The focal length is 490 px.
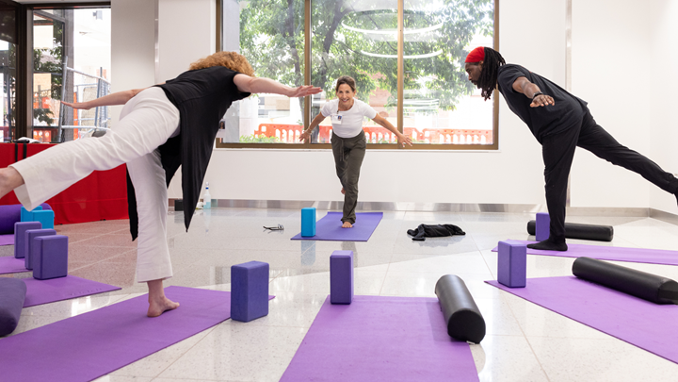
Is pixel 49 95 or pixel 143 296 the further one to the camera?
pixel 49 95

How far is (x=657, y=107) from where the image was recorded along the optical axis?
5551mm

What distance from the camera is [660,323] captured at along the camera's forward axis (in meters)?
1.87

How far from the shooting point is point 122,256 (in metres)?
3.41

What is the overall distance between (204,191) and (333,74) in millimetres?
2477

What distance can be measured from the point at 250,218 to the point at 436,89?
312 cm

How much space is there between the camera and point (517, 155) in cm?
632

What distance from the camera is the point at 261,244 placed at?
3857 mm

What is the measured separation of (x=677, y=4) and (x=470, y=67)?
3.11 meters

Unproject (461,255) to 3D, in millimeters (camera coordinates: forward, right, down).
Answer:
(3381, 848, 442)

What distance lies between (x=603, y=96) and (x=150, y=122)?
573 cm

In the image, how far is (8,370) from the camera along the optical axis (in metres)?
1.44

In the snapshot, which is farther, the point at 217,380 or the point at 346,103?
the point at 346,103

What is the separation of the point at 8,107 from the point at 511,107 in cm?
787

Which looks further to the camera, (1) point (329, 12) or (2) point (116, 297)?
(1) point (329, 12)

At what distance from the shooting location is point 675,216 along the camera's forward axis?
5051mm

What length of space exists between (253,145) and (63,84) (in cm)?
355

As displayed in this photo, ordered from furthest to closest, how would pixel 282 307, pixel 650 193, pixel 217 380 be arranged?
pixel 650 193, pixel 282 307, pixel 217 380

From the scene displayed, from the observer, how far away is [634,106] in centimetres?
585

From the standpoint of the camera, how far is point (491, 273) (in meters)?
2.82

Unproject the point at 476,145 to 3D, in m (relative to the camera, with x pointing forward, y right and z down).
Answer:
(6.65, 1.87, -0.61)

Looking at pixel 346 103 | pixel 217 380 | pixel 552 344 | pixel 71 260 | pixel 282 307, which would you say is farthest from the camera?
pixel 346 103

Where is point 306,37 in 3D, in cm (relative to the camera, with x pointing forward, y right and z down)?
(697, -46, -218)
